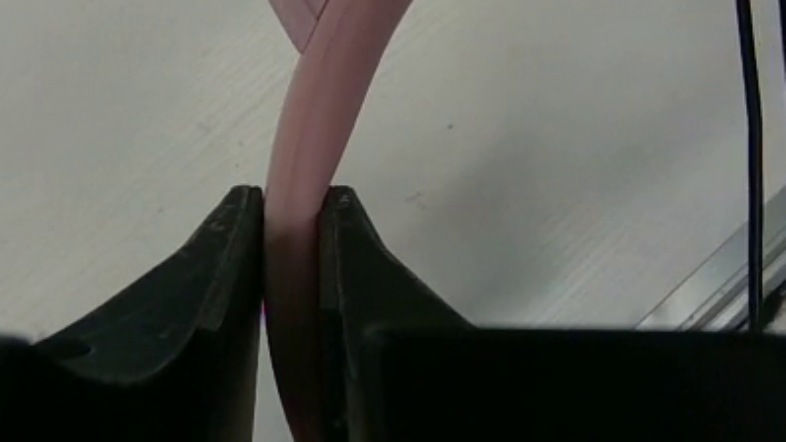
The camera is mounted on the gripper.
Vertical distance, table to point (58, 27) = 0cm
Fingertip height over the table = 23cm
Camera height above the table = 38cm
